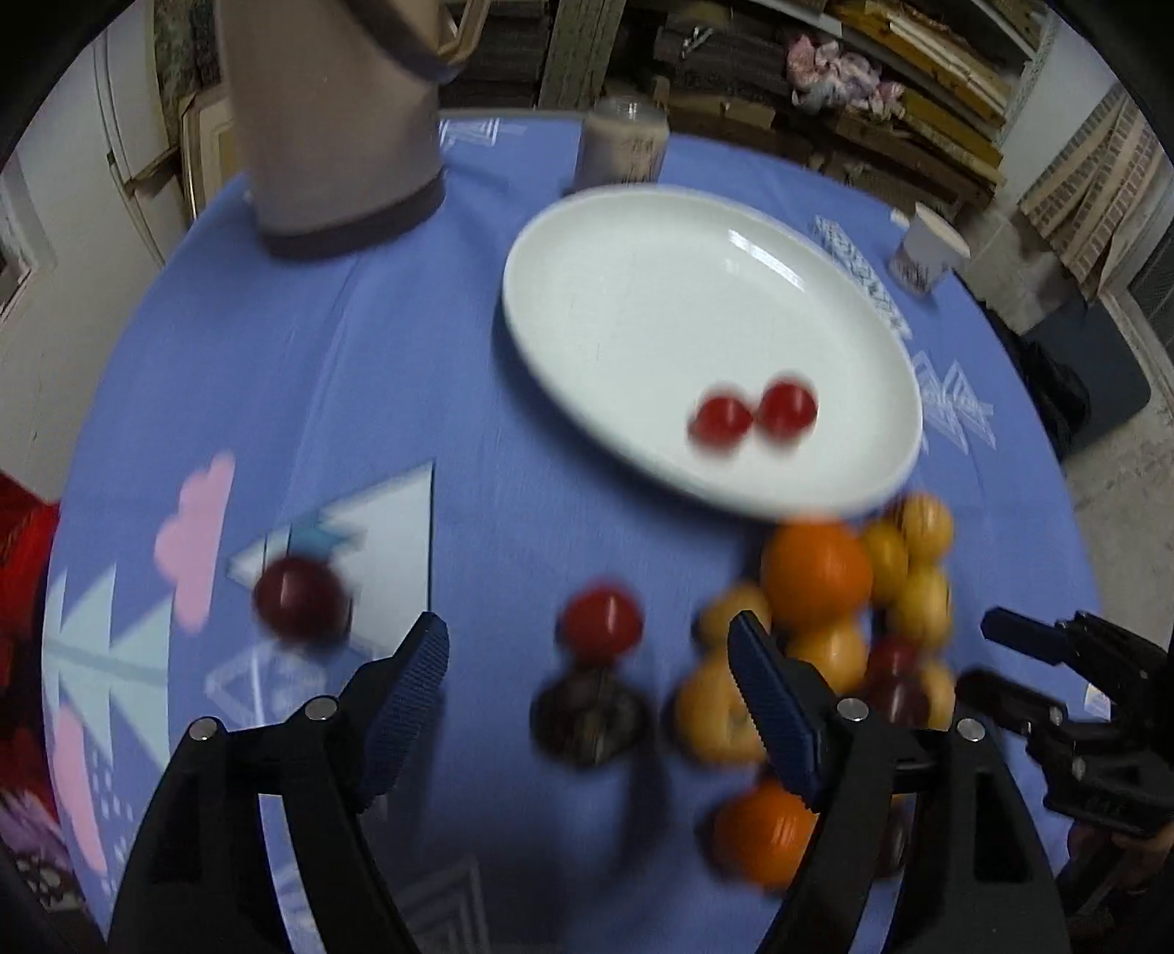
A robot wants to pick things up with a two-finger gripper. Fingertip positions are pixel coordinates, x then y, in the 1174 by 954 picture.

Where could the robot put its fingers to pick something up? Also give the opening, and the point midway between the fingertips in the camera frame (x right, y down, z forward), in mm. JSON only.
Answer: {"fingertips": [[291, 669], [339, 542]], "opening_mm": 58, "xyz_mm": [-111, 42, 155]}

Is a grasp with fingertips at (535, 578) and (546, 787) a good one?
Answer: No

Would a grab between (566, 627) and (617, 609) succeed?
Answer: No

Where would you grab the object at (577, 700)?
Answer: [[583, 569], [591, 786]]

